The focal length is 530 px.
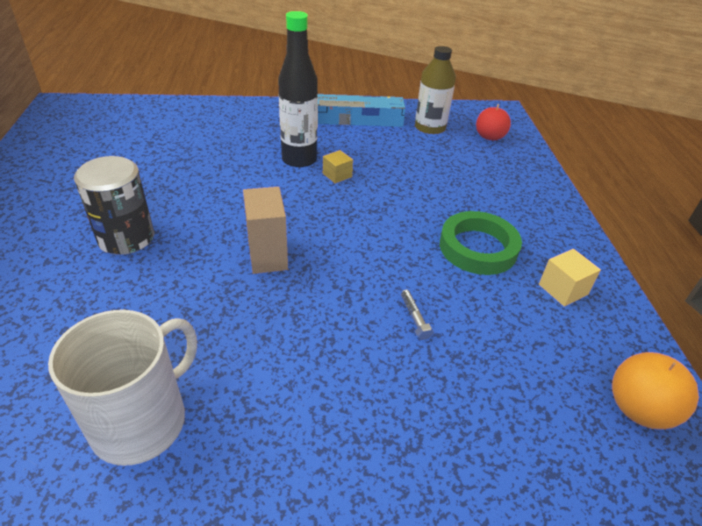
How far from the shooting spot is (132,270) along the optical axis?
684 mm

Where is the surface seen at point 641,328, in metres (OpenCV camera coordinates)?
(0.358, 0.081, 0.655)

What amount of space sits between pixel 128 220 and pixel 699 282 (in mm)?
1777

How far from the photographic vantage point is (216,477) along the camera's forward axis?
0.492 metres

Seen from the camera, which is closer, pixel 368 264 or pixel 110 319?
pixel 110 319

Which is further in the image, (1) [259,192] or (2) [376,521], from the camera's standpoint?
(1) [259,192]

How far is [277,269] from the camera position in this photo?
2.276 ft

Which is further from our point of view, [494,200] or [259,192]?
[494,200]

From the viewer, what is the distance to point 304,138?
2.768 feet

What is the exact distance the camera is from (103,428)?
1.478ft

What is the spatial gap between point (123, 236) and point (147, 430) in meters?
0.298

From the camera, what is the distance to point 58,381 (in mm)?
426

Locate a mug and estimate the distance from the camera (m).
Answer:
(113, 363), 0.523 m

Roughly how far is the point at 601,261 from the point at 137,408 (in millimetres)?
620

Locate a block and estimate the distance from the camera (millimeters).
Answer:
(337, 167), 830 millimeters

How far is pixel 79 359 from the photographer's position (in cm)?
48.6

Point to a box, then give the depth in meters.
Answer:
[361, 110], 0.973 meters

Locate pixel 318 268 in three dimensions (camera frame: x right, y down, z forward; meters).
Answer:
(-0.042, 0.008, 0.704)

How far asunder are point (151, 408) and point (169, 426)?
0.047 m

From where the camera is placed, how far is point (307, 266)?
0.707 meters
